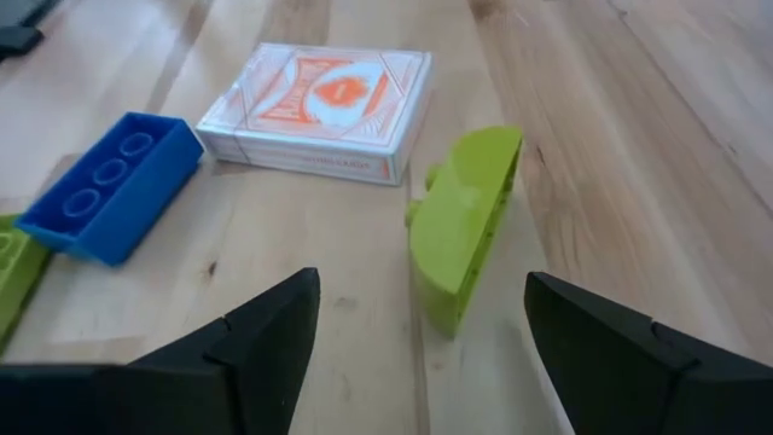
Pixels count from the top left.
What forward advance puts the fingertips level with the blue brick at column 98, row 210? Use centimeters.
4.4 centimeters
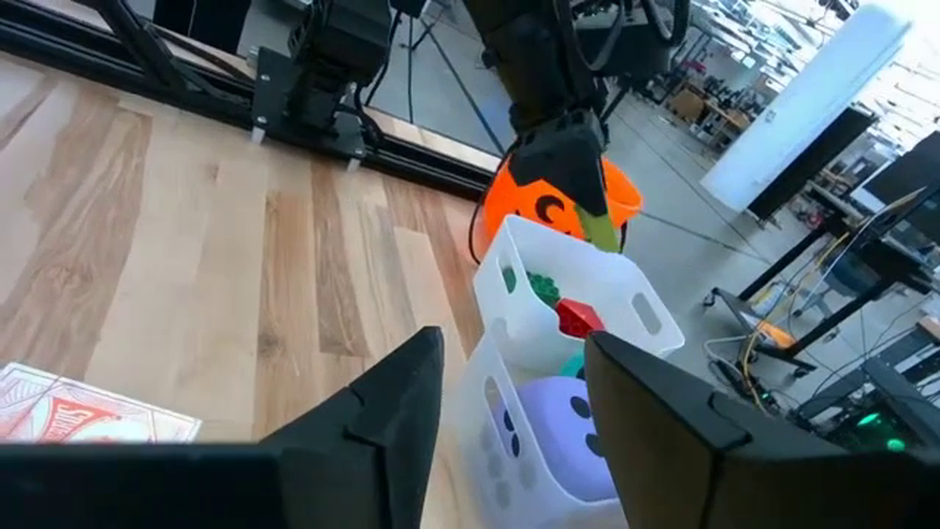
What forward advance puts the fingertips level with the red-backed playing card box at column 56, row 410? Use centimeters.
9.1 centimeters
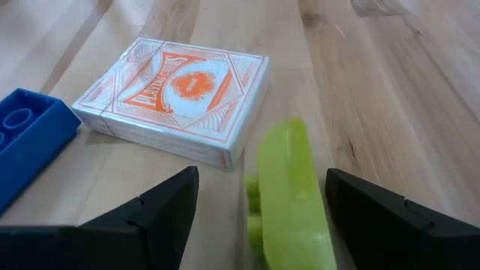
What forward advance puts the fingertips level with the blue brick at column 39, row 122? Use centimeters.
1.8 centimeters
